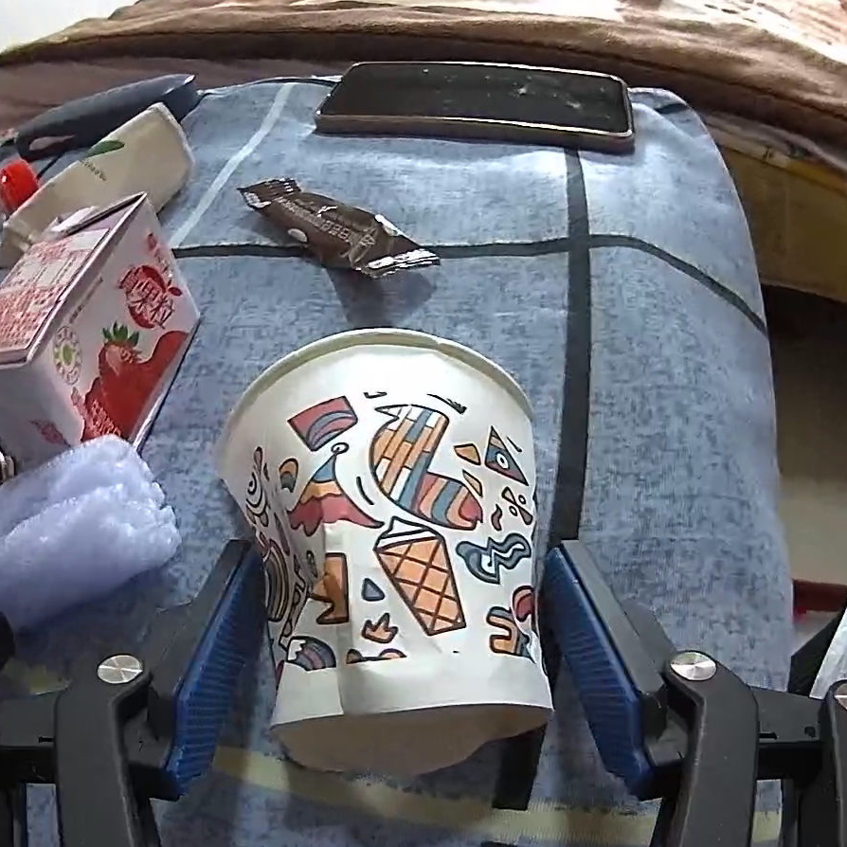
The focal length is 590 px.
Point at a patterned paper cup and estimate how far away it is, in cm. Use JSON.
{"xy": [404, 519], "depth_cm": 9.5}
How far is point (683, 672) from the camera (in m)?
0.072
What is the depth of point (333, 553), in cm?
9.2
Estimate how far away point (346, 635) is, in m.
0.085
